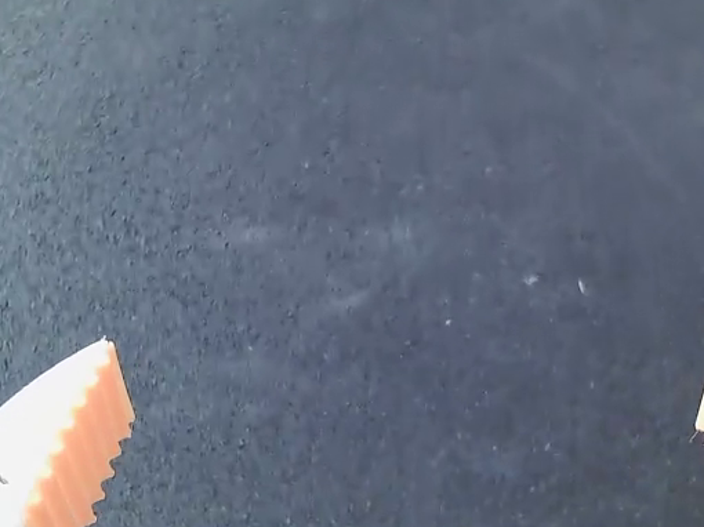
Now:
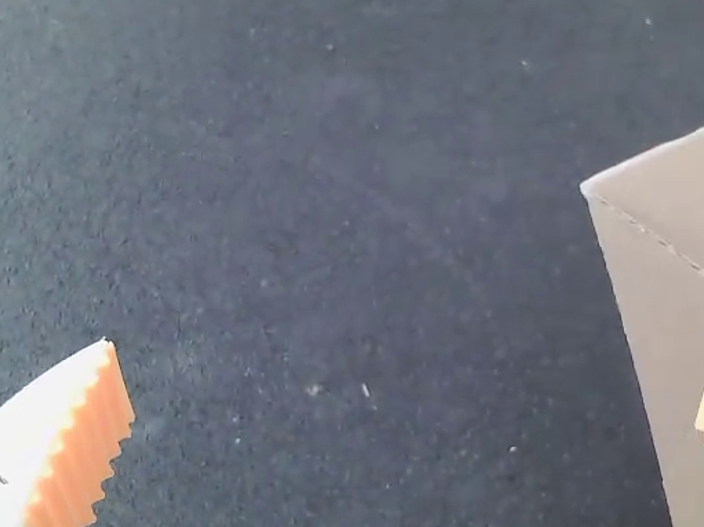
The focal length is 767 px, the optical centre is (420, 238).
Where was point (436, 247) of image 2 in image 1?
[652, 162]
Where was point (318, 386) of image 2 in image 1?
[534, 277]
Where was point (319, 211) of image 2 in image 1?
[544, 112]
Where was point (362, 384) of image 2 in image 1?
[578, 279]
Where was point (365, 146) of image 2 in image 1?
[588, 61]
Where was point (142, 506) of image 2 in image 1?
[332, 384]
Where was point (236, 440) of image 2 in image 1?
[447, 321]
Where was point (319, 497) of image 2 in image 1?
[524, 388]
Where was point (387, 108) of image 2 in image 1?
[608, 30]
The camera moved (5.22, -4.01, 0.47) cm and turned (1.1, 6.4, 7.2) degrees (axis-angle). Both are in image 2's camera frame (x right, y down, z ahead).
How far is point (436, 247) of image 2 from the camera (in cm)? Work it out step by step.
Match in image 1: (652, 162)
Lens distortion: too large to triangulate
Depth by eye ≈ 31.4 cm
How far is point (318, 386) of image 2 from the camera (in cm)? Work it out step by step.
Match in image 1: (534, 277)
Lens distortion: small
Corrected for the turn = (534, 277) rotated by (-1.1, -6.4, -7.2) degrees = (453, 282)
Shift in x = 453 − 318 = 135 px
Pixels from centre = 453 − 420 = 33 px
Depth = (focal length × move right − pixels from centre × move ahead) / shift = (767 × 5.22 − 33 × 0.47) / 135 = (4003.74 − 15.51) / 135 = 3988.23 / 135 = 29.5 cm
